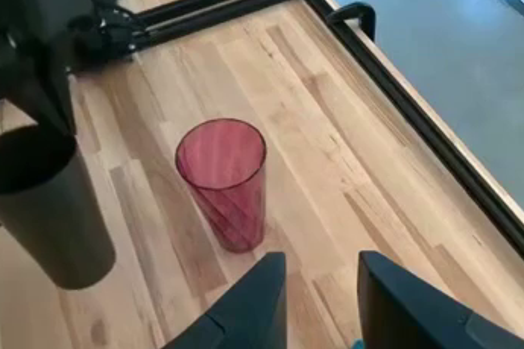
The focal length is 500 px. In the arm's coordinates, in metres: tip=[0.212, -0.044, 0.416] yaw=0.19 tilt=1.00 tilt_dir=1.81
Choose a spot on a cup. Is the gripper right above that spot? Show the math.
Cup: pixel (46, 210)
Spot straight below the gripper: below the image
Error right in the image: about -0.196 m
Error up in the image: about 0.151 m
Image right, in the arm's axes = (cos(yaw), sin(yaw)) = (cos(0.19), sin(0.19)) = (0.982, 0.189)
Image up, in the arm's axes = (-sin(yaw), cos(yaw)) = (-0.189, 0.982)
Move = error right * image right + error up * image up = -0.196 * (0.982, 0.189) + 0.151 * (-0.189, 0.982) = (-0.221, 0.111) m
Target = tip + move = (0.212, -0.044) + (-0.221, 0.111) = (-0.009, 0.067) m
Distance to move = sqrt((-0.221)^2 + 0.111^2) = 0.247 m
Lined up (within 0.02 m)? 0.247 >= 0.02, so no
